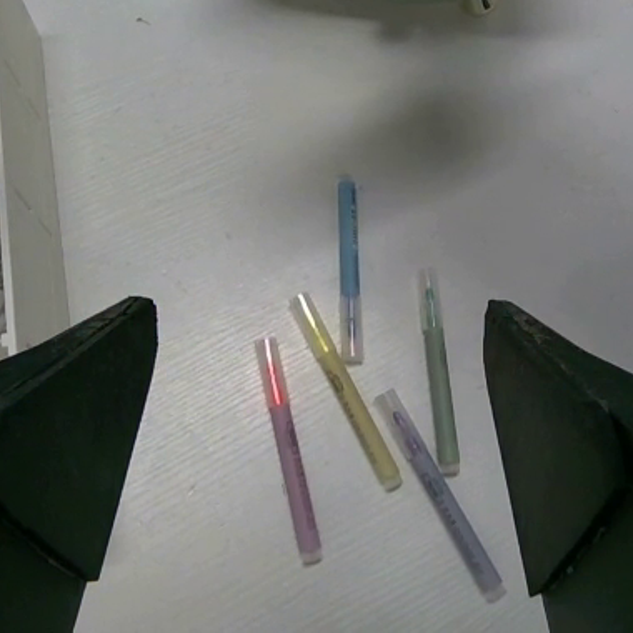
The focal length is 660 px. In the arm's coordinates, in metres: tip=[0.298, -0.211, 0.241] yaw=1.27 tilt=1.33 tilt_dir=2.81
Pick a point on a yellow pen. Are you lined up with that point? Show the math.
Yellow pen: at (317, 340)
Going straight down, the gripper lands at: (283, 448)
Error right in the image ≈ 0.017 m
Error up in the image ≈ 0.060 m
Image right, in the arm's axes = (cos(yaw), sin(yaw)) = (cos(1.27), sin(1.27)) = (0.296, 0.955)
Image up, in the arm's axes = (-sin(yaw), cos(yaw)) = (-0.955, 0.296)
Move = error right × image right + error up × image up = 0.017 × (0.296, 0.955) + 0.060 × (-0.955, 0.296) = (-0.052, 0.034) m
Goal = tip + move = (0.298, -0.211) + (-0.052, 0.034) = (0.246, -0.177) m
Distance to move = √((-0.052)² + 0.034²) = 0.062 m
Lined up (within 0.02 m)? 0.062 ≥ 0.02, so no
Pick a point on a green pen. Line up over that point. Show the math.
Green pen: at (447, 448)
Going straight down, the gripper lands at: (283, 448)
Error right in the image ≈ 0.090 m
Error up in the image ≈ 0.001 m
Image right, in the arm's axes = (cos(yaw), sin(yaw)) = (cos(1.27), sin(1.27)) = (0.296, 0.955)
Image up, in the arm's axes = (-sin(yaw), cos(yaw)) = (-0.955, 0.296)
Move = error right × image right + error up × image up = 0.090 × (0.296, 0.955) + 0.001 × (-0.955, 0.296) = (0.026, 0.086) m
Goal = tip + move = (0.298, -0.211) + (0.026, 0.086) = (0.324, -0.125) m
Distance to move = √(0.026² + 0.086²) = 0.090 m
Lined up already (within 0.02 m)? 0.090 ≥ 0.02, so no
